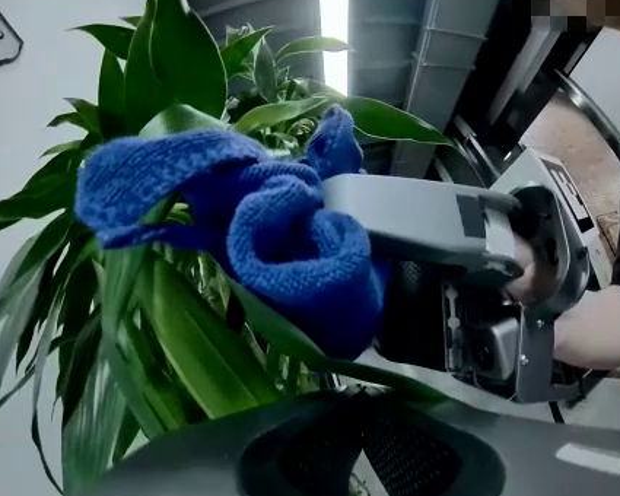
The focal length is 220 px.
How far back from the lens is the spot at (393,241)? around 3.8 inches
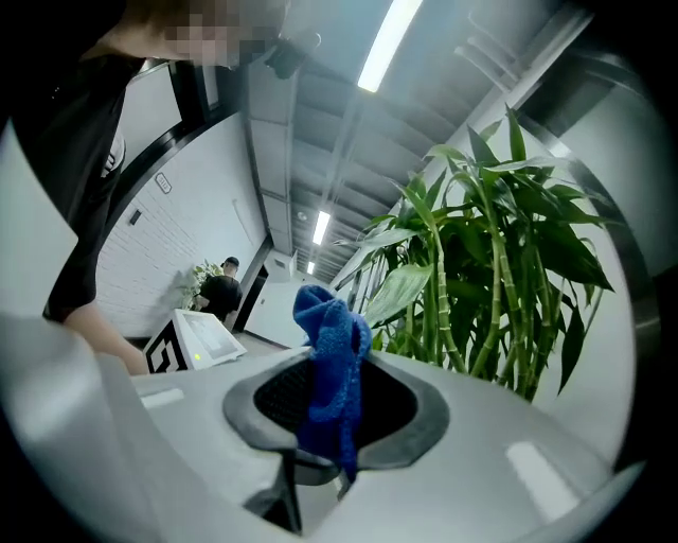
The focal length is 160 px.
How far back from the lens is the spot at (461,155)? around 14.6 inches
